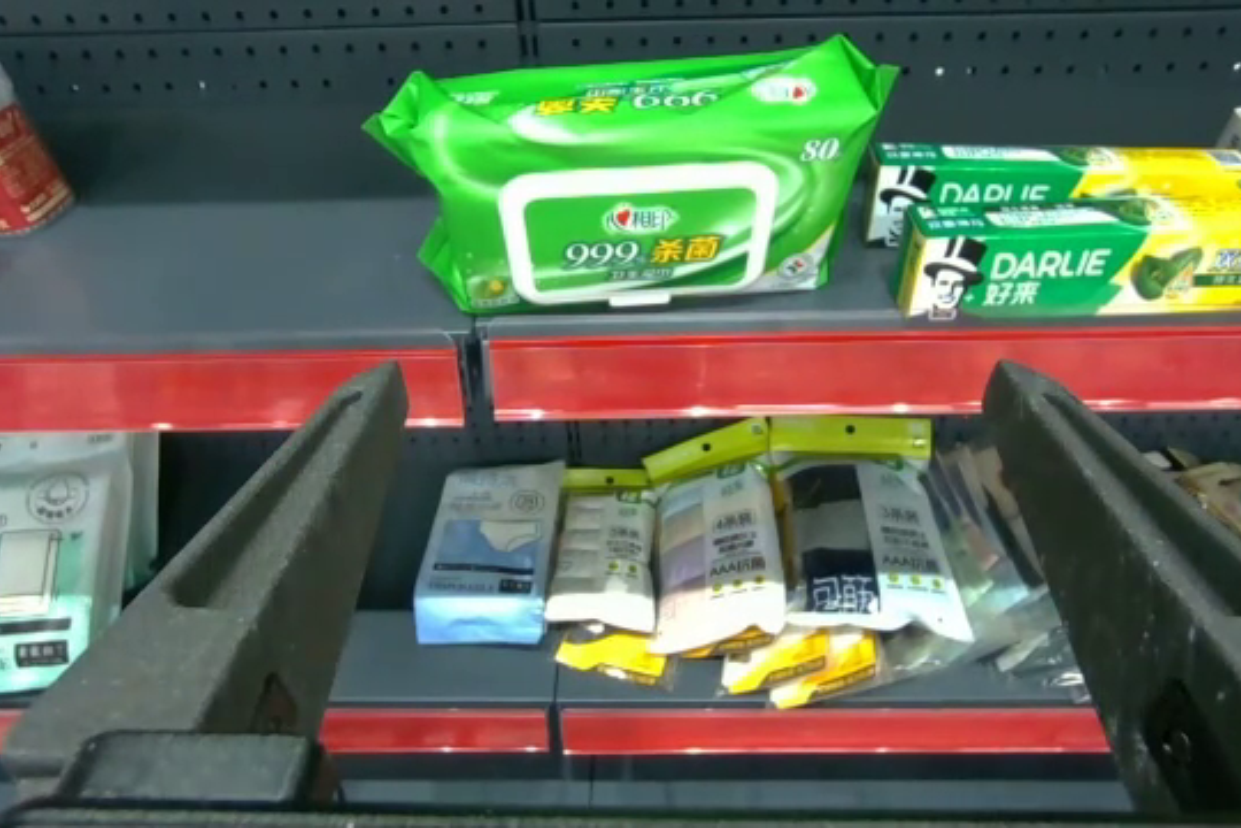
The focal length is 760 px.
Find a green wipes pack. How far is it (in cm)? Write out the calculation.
Pixel: (640, 180)
Edges: (627, 65), (648, 301)
Size in the image = sqrt((648 - 627)**2 + (301 - 65)**2) = 237 px
Actual size ~ 10.0 cm
Distance = focal length * actual size / size in the image = 760 * 10.0 / 237 = 32.1 cm
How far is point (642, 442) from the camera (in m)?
0.812
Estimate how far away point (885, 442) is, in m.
0.726
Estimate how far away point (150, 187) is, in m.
0.488
